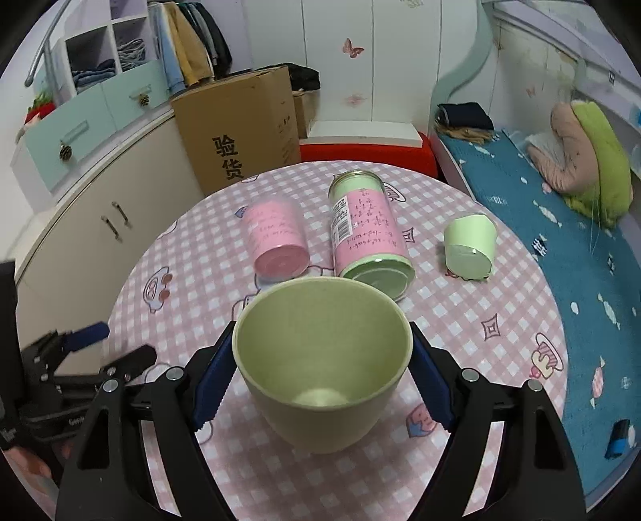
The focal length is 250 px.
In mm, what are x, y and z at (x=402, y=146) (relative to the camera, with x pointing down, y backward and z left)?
(-613, -1168, -434)

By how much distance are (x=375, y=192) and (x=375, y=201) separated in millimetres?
16

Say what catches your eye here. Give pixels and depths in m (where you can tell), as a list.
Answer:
- pink cup (276, 245): 0.213 m
- cardboard box (240, 128): 0.826 m
- pink checked tablecloth (460, 321): 0.202 m
- small light-green cup (470, 249): 0.200 m
- olive-green cup (320, 373): 0.137 m
- bed (561, 209)

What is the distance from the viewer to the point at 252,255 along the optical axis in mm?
224

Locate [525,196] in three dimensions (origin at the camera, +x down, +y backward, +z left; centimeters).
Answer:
(-27.0, -74.8, -85.8)

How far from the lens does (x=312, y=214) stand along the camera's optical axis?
0.318m

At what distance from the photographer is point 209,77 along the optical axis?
90.7cm

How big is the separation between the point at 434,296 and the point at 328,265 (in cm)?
11.5

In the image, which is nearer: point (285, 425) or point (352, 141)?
point (285, 425)

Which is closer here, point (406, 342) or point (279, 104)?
point (406, 342)

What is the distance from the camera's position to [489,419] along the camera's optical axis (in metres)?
0.048

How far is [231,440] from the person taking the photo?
0.152 m

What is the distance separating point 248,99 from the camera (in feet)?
2.365

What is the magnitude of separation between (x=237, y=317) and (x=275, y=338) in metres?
0.122

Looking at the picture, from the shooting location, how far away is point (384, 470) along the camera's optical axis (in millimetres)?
130

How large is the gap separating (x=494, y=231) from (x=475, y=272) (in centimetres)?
4.7

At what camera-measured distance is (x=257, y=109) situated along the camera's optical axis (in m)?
0.758

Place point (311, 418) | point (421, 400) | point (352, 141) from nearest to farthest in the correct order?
point (311, 418)
point (421, 400)
point (352, 141)
